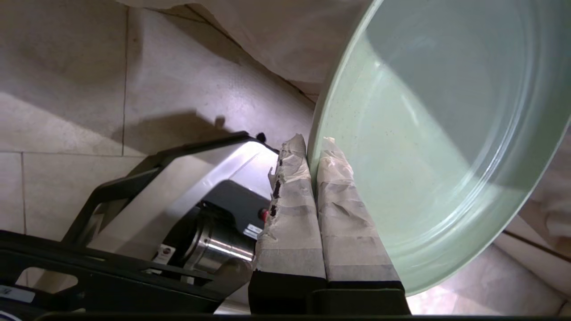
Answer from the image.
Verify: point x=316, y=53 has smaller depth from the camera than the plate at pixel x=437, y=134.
nope
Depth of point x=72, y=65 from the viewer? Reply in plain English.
In camera coordinates, point x=72, y=65 has a depth of 58.9 centimetres.
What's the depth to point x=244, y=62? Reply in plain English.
Along the camera's viewing axis, point x=244, y=62 is 73.1 centimetres out.
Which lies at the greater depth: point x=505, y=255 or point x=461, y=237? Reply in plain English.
Between point x=505, y=255 and point x=461, y=237, the more distant from the lens is point x=505, y=255.
